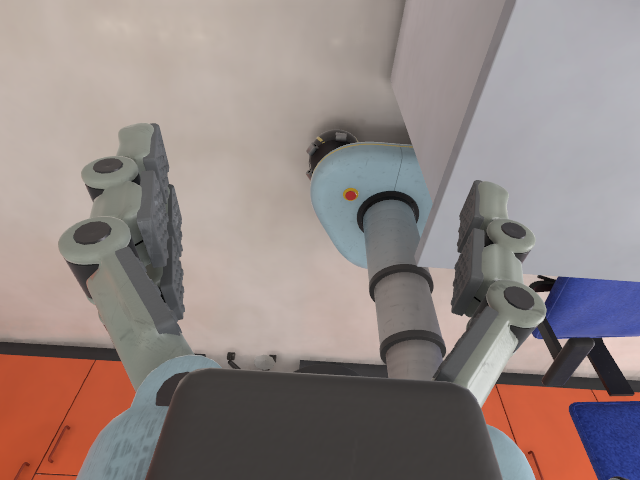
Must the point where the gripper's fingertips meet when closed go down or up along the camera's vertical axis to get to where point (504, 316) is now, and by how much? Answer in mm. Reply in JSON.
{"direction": "down", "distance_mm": 41}

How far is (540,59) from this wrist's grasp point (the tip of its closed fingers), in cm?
35.2

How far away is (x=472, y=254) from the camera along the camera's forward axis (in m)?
0.108

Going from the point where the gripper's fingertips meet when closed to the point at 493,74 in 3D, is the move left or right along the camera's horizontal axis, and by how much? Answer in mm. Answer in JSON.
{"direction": "right", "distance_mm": 182}

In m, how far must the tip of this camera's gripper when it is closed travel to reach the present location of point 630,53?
0.411

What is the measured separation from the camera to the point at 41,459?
1.709 metres

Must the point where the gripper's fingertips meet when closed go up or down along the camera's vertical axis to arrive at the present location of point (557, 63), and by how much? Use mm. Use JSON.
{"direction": "up", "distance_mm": 159}

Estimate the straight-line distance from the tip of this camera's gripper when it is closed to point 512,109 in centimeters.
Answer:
35.4

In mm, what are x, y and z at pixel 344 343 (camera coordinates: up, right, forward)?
(-621, 147, 2129)

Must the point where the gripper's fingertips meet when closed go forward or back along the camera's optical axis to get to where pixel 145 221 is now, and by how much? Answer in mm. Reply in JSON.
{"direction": "back", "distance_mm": 55}

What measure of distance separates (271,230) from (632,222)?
1.224 metres

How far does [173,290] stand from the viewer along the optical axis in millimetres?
109

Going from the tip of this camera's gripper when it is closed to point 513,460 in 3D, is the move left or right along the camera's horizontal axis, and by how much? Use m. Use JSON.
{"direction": "right", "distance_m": 0.028}

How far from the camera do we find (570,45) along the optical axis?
352 mm

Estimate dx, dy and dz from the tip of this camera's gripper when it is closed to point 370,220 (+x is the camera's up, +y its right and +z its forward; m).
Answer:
(0.036, 0.149, 0.907)

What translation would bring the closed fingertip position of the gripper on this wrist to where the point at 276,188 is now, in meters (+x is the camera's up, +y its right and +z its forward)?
(0.180, -0.171, 1.245)

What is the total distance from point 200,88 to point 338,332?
57.28 inches

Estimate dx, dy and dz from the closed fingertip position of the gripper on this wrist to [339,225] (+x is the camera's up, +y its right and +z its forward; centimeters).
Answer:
(2.6, 6.4, 102.5)

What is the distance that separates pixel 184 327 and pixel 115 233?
2.169 metres

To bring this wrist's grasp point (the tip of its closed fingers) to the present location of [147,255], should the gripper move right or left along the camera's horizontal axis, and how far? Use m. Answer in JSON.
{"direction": "left", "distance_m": 0.049}
